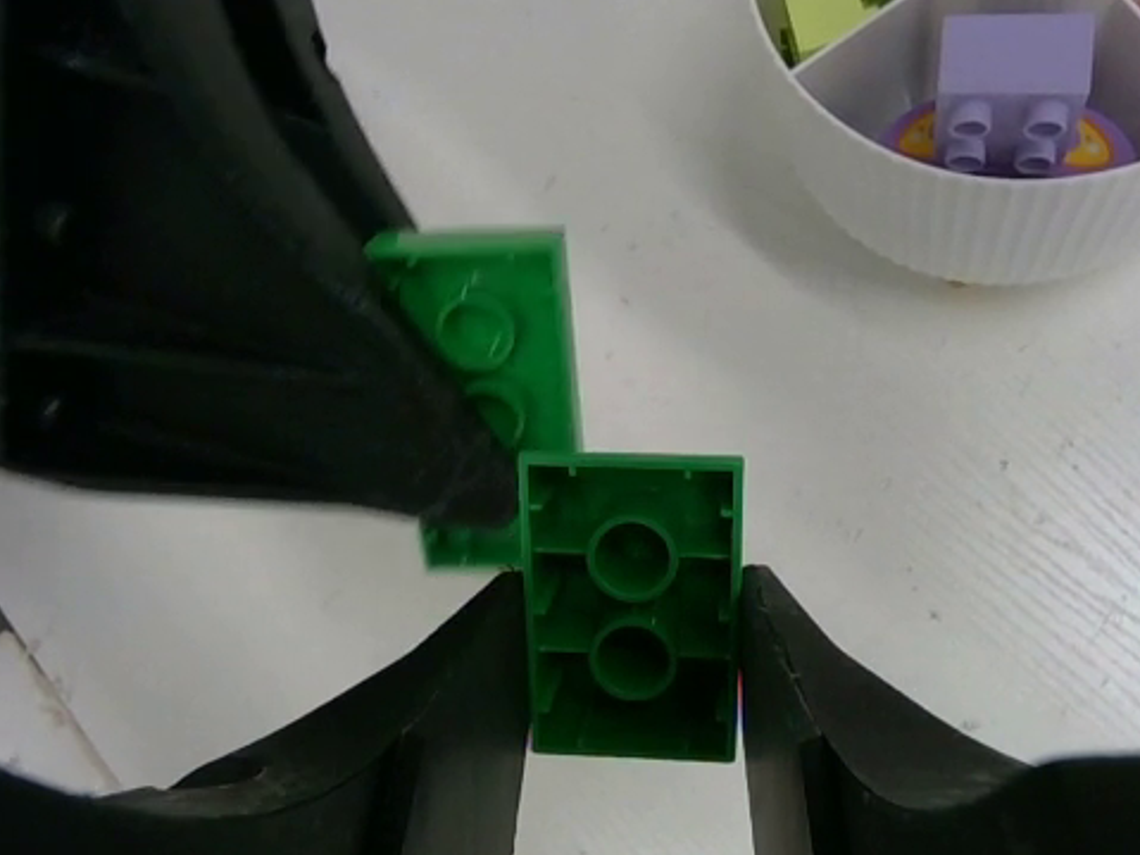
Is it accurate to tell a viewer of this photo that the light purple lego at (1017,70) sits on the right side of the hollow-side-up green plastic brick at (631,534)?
yes
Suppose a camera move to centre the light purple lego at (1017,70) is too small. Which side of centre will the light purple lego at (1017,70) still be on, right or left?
right
